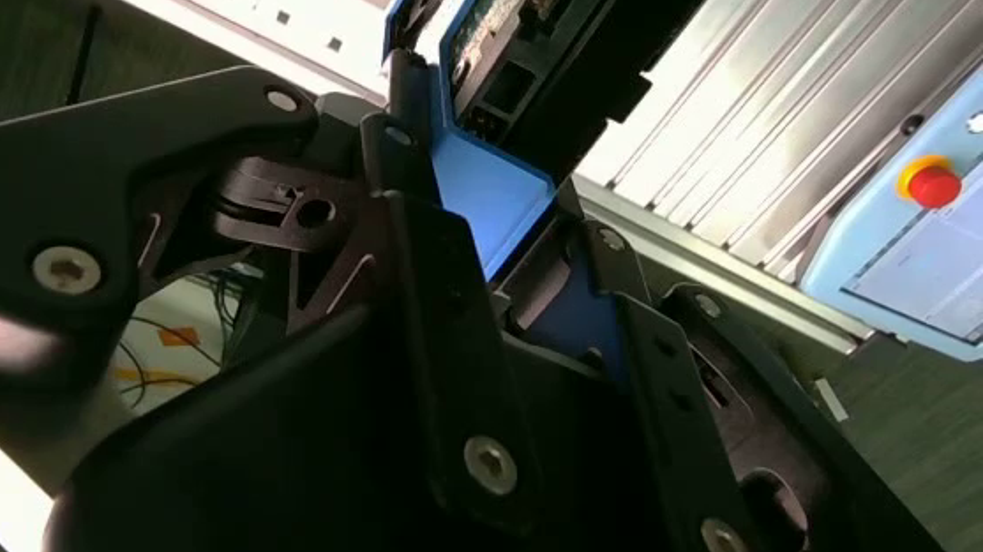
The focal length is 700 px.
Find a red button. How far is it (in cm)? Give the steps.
Position in the image: (934, 187)
Endpoints: (919, 171), (950, 203)
Apparent size = √((950 - 919)² + (203 - 171)²) = 45 px
Actual size ≈ 3.0 cm
Distance from the camera = focal length × actual size / apparent size = 700 × 3.0 / 45 = 46.7 cm
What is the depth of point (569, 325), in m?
0.118
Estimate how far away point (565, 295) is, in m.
0.125
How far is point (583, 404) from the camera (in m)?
0.089
